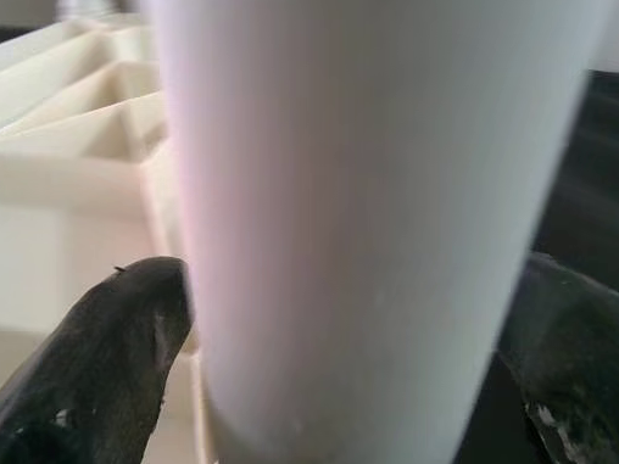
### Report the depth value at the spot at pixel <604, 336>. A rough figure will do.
7 cm

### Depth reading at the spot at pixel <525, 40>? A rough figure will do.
4 cm

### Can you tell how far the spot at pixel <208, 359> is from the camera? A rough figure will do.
7 cm

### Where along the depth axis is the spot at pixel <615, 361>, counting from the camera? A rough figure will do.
6 cm

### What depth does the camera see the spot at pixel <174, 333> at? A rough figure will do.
8 cm

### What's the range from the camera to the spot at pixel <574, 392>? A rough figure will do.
7 cm

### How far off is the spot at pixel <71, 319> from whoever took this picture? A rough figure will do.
7 cm

